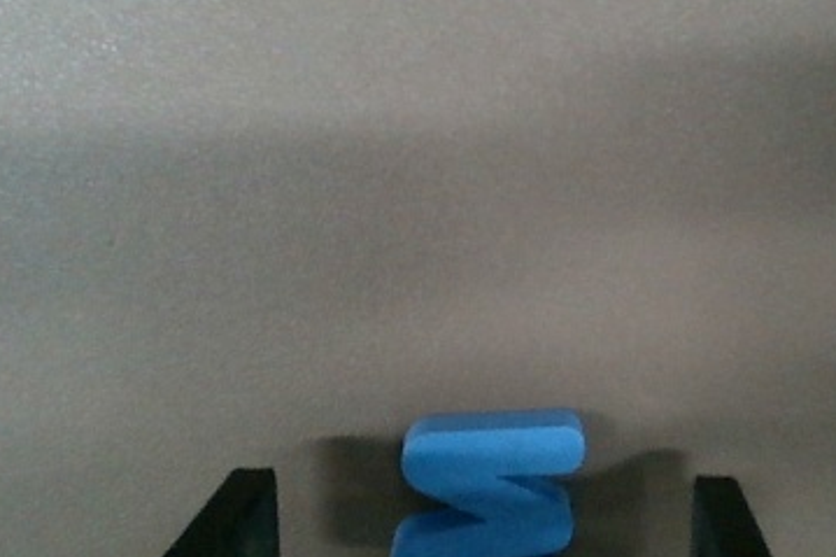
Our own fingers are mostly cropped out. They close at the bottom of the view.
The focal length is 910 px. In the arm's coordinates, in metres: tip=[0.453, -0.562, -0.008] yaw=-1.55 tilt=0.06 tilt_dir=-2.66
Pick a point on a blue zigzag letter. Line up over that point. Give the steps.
Blue zigzag letter: at (478, 555)
Going straight down, the gripper lands at: (483, 535)
Error right in the image ≈ -0.001 m
Error up in the image ≈ -0.001 m
Image right, in the arm's axes = (cos(yaw), sin(yaw)) = (cos(-1.55), sin(-1.55)) = (0.021, -1.000)
Image up, in the arm's axes = (-sin(yaw), cos(yaw)) = (1.000, 0.021)
Move = error right × image right + error up × image up = -0.001 × (0.021, -1.000) + (-0.001) × (1.000, 0.021) = (-0.001, 0.001) m
Goal = tip + move = (0.453, -0.562) + (-0.001, 0.001) = (0.452, -0.561) m
Length of the move = √((-0.001)² + 0.001²) = 0.001 m
Lined up to begin with (within 0.02 m)? 0.001 < 0.02, so yes
